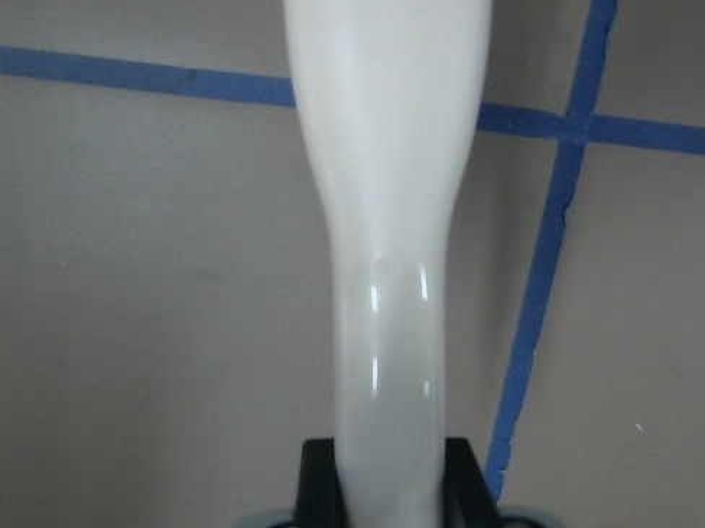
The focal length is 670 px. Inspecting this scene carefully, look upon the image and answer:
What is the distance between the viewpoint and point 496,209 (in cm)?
25.0

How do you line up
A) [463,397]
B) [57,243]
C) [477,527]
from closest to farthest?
[477,527] < [57,243] < [463,397]

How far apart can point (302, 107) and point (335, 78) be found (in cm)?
1.2

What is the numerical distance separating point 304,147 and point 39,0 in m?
0.103

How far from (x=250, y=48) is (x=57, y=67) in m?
0.069

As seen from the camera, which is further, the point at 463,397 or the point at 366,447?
the point at 463,397

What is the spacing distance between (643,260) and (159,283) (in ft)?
0.614

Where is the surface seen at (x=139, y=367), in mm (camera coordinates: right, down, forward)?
(-87, 42, 274)

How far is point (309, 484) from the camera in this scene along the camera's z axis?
0.452 ft

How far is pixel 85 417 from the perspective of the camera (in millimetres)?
283

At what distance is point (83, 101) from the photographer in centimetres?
23.5

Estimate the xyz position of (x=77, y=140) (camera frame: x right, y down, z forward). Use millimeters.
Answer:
(-100, -45, 240)

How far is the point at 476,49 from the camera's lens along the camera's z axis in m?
0.127

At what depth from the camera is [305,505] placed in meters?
0.129

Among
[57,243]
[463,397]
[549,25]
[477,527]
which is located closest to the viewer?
[477,527]

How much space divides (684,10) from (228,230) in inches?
7.01

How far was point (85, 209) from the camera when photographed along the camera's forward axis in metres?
0.250

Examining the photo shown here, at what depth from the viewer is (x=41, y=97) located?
23.5cm

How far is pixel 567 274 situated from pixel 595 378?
4.8cm

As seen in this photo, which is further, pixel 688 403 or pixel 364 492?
pixel 688 403

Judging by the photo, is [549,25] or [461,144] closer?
[461,144]

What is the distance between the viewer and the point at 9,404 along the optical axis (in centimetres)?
28.1

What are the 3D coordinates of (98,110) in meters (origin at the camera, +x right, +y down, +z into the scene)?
(-0.091, -0.055, 0.236)
